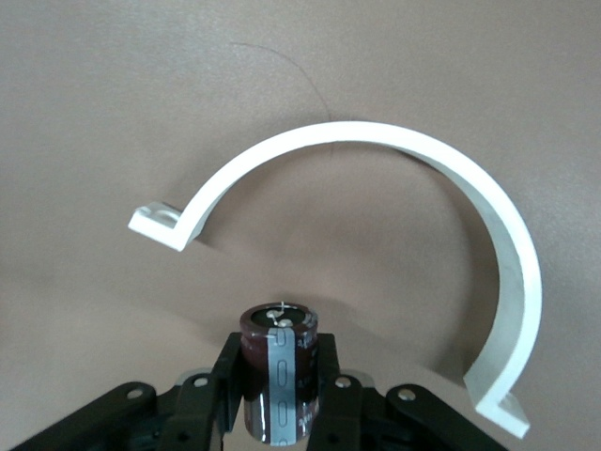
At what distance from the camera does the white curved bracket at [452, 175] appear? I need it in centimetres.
roughly 15.3 centimetres
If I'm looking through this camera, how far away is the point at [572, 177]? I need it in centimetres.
roughly 16.0 centimetres
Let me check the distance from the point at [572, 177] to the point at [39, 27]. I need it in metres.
roughly 0.243 metres
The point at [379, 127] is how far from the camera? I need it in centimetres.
roughly 13.7 centimetres
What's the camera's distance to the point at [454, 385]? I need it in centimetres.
roughly 18.7 centimetres
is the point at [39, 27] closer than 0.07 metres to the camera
no
